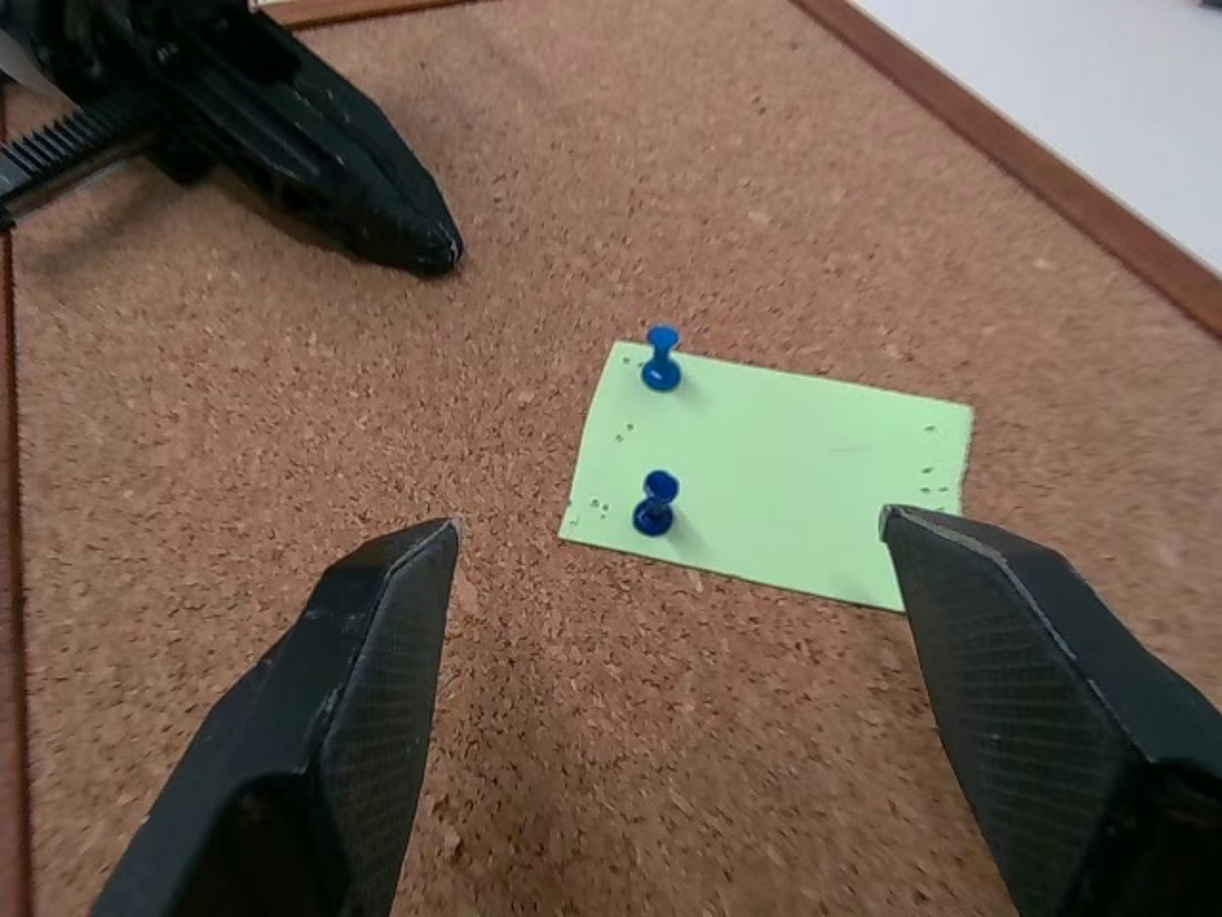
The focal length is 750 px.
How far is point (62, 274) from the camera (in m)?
0.177
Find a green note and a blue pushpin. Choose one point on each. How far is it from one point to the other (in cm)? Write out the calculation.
Green note: at (787, 463), depth ≈ 15.4 cm
Blue pushpin: at (652, 516), depth ≈ 14.3 cm
Difference in the image plane ≈ 3.0 cm
Depth difference = 15.4 - 14.3 = 1.1 cm
Straight-line distance = sqrt(difference in the image plane^2 + depth difference^2) = sqrt(3.0^2 + 1.1^2) = 3.2 cm
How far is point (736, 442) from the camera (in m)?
0.157
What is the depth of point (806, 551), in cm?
14.2
